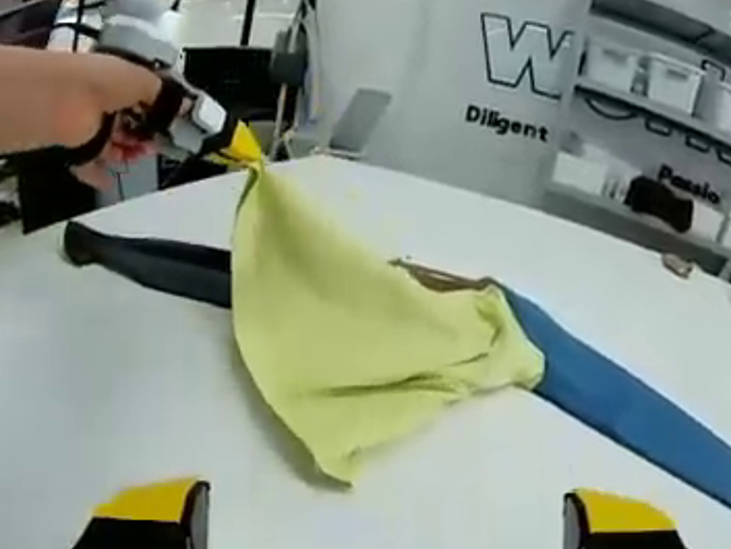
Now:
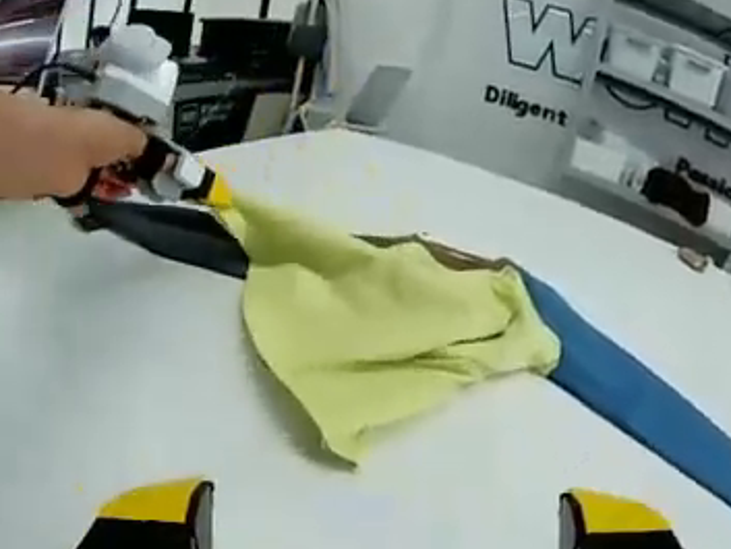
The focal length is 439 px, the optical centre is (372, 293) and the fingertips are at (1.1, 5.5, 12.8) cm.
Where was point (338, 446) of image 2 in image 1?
[331, 468]
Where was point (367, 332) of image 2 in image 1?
[356, 356]
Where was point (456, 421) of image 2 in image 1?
[445, 438]
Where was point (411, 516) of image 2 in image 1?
[403, 533]
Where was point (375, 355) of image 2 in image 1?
[365, 379]
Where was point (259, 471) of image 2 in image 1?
[254, 493]
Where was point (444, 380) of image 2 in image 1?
[431, 398]
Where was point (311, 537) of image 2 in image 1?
out of view
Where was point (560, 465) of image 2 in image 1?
[546, 476]
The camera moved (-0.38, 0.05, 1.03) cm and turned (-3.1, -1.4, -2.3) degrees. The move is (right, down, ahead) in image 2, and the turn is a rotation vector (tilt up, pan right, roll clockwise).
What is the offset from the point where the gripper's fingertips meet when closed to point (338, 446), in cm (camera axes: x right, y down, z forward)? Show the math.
In image 1: (331, 468)
Lens distortion: small
With the camera's turn undone = (331, 468) rotated by (3.1, 1.4, 2.3) degrees = (336, 439)
Shift in y = 439 - 446 = -7 px, too small to triangulate
Estimated depth ≈ 25.0 cm
Right of the camera ≈ -2.0 cm
Down from the camera ≈ 9.1 cm
From the fingertips = (right, down, depth) - fingertips = (-2.0, 9.1, 25.0) - (1.1, 5.5, 12.8) = (-3.1, 3.6, 12.2) cm
Between the fingers? no
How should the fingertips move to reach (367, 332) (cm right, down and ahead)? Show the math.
In image 1: (356, 356)
Lens distortion: small
With the camera's turn undone = (356, 356) rotated by (3.1, 1.4, 2.3) degrees = (365, 331)
Shift in x = 365 - 367 = -2 px, too small to triangulate
Estimated depth ≈ 34.8 cm
Right of the camera = (x - centre x) · depth / focal length = (367 - 372) · 34.8 / 439 = -0.4 cm
Down from the camera = (y - centre y) · depth / focal length = (332 - 293) · 34.8 / 439 = 3.1 cm
From the fingertips = (right, down, depth) - fingertips = (-0.4, 3.1, 34.8) - (1.1, 5.5, 12.8) = (-1.5, -2.4, 22.0) cm
Between the fingers? no
